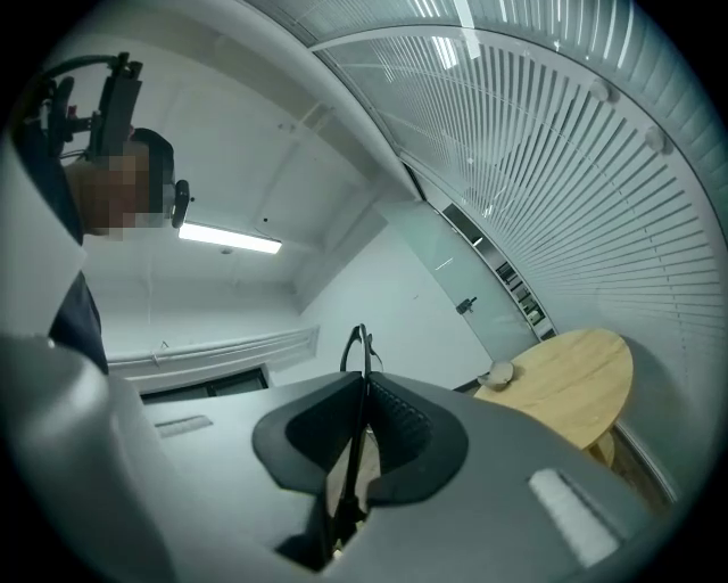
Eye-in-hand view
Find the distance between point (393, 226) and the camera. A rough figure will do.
Approx. 163 cm
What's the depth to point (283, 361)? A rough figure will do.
Approx. 283 cm
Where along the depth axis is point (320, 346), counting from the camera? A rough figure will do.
Approx. 329 cm
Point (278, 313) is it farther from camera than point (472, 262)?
Yes
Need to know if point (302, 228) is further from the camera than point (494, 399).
Yes
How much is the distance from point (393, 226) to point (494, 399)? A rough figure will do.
Approx. 156 cm
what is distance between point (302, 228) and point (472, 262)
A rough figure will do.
Approx. 274 cm
